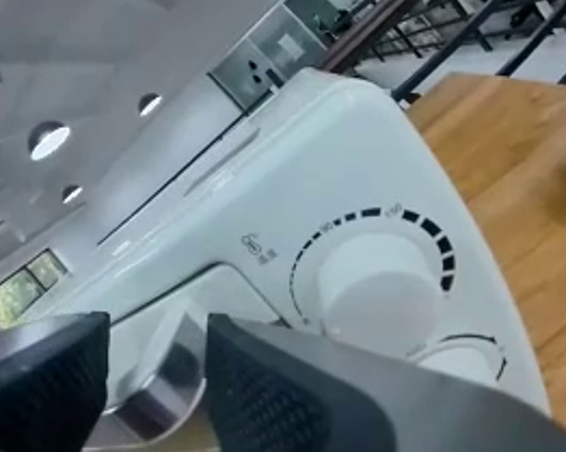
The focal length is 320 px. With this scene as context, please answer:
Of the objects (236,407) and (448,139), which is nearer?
(236,407)

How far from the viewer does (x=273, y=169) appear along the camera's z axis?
0.101m

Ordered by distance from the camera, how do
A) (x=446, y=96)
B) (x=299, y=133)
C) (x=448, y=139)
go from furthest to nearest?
(x=446, y=96)
(x=448, y=139)
(x=299, y=133)

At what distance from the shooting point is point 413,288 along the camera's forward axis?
102mm

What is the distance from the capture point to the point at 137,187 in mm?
5945

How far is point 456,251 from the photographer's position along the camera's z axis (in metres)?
0.111

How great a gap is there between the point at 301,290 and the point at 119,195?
21.914ft

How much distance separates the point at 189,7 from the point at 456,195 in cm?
618.7

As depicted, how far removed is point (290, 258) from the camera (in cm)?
11.3

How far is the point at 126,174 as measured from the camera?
587.2 cm

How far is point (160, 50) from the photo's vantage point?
501.3 cm

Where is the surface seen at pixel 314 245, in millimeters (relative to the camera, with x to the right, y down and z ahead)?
(10, 6, 110)

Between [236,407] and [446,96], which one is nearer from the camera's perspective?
[236,407]

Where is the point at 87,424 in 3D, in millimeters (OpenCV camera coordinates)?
(-57, 69, 89)

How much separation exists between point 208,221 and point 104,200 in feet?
22.346

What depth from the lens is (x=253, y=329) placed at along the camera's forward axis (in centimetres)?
10.7

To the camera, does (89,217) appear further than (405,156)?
Yes

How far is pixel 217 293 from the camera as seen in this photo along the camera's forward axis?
121 millimetres

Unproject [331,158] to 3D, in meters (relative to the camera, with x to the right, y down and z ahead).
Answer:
(0.015, -0.019, 0.098)

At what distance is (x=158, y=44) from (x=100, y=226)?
12.729 ft

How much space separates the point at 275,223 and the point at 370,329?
1.81 inches

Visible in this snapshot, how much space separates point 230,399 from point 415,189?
0.086 meters

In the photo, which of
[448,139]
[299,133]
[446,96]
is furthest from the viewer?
[446,96]
